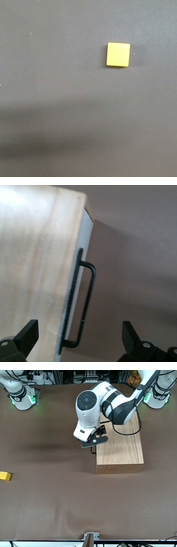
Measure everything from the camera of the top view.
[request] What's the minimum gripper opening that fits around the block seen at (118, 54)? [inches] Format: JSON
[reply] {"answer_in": 2.2}
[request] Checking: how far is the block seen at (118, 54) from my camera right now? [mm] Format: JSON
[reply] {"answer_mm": 562}
